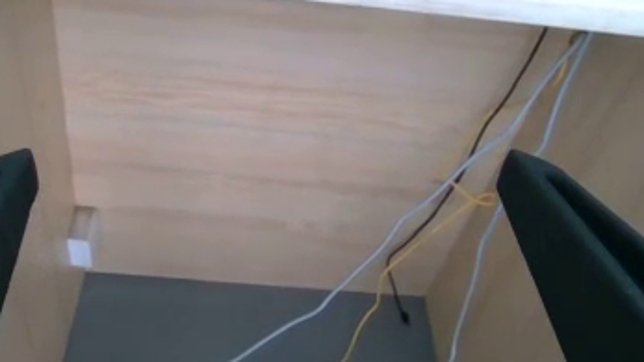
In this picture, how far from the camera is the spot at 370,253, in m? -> 1.293
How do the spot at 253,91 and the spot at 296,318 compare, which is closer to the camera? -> spot at 253,91
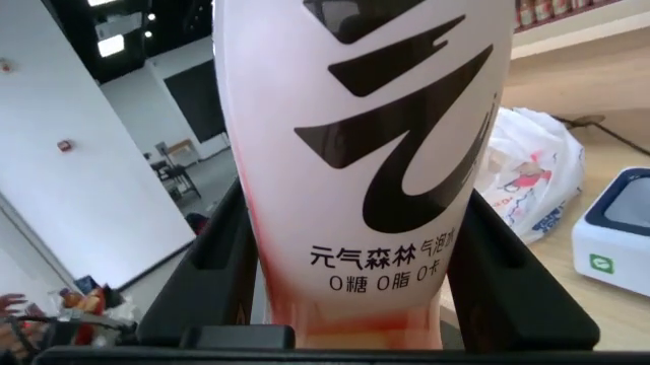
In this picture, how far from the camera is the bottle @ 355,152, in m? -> 0.063
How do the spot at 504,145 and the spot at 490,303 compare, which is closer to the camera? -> spot at 490,303
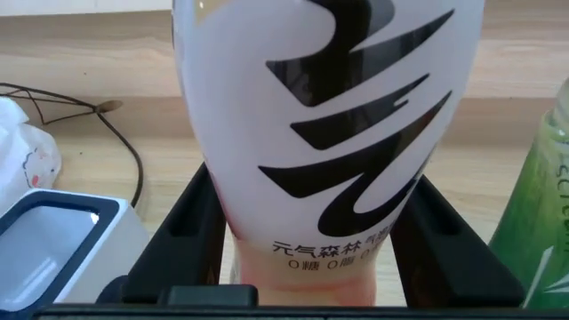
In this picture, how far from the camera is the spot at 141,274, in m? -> 0.068
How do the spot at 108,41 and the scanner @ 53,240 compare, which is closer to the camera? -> scanner @ 53,240
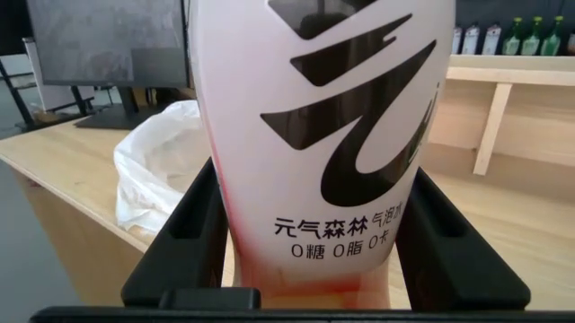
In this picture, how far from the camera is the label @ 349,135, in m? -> 0.063
